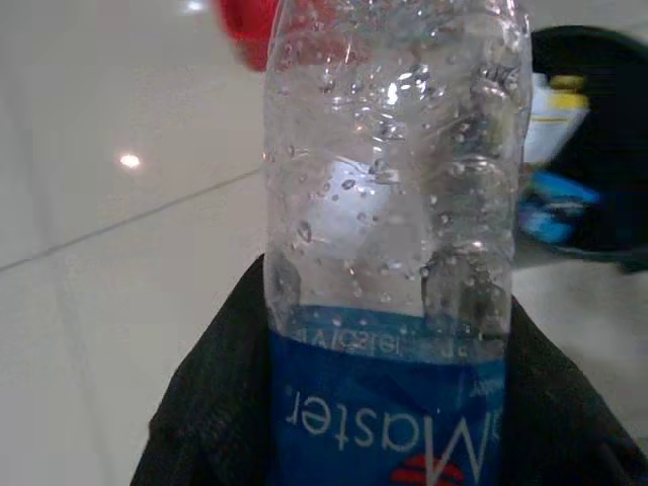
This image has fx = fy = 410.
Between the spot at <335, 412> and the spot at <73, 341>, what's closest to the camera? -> The spot at <335, 412>
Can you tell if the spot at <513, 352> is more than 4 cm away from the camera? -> Yes
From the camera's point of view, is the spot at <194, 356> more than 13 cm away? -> No
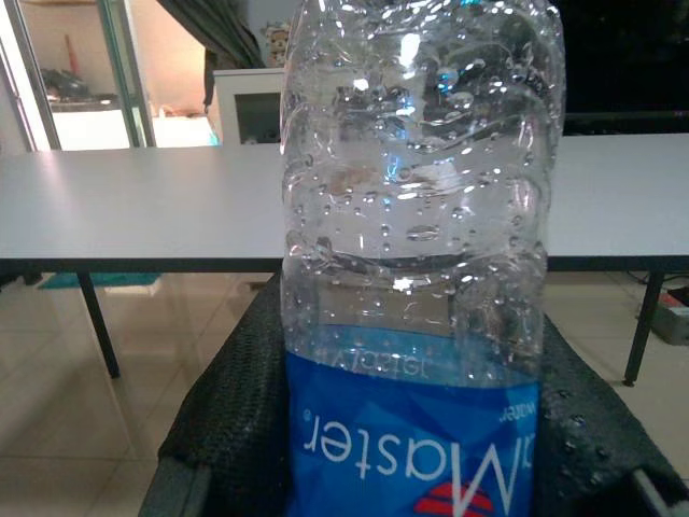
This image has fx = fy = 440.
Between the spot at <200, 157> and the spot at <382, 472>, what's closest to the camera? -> The spot at <382, 472>
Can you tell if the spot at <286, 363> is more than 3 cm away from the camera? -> Yes
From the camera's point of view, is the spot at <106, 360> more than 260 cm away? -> No
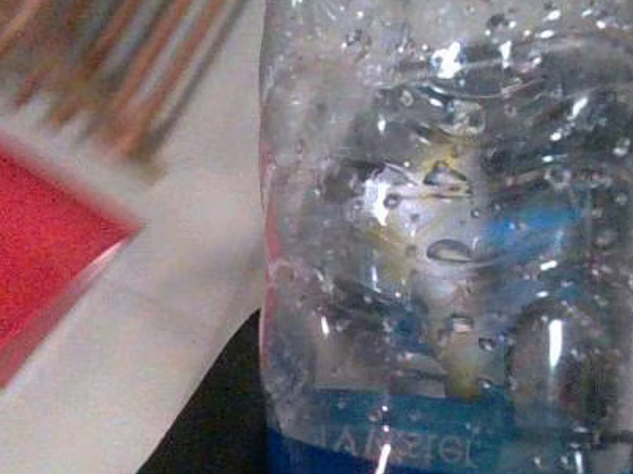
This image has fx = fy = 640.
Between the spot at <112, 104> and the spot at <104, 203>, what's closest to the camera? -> The spot at <112, 104>
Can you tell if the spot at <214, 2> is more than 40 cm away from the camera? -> Yes
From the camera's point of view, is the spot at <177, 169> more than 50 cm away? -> Yes
